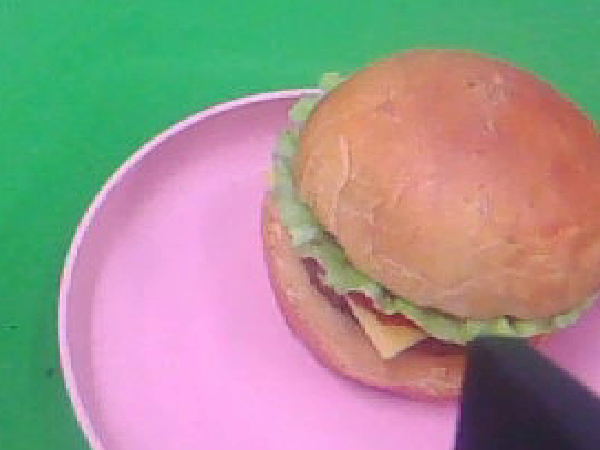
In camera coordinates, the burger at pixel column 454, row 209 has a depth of thirty-four centimetres.
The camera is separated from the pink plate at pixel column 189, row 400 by thirty-eight centimetres.
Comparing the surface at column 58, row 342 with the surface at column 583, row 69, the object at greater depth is the surface at column 583, row 69.
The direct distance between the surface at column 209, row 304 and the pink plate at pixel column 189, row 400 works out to four centimetres.
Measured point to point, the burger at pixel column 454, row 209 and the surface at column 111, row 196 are thirteen centimetres apart.
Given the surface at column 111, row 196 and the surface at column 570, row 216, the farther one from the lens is the surface at column 111, row 196.
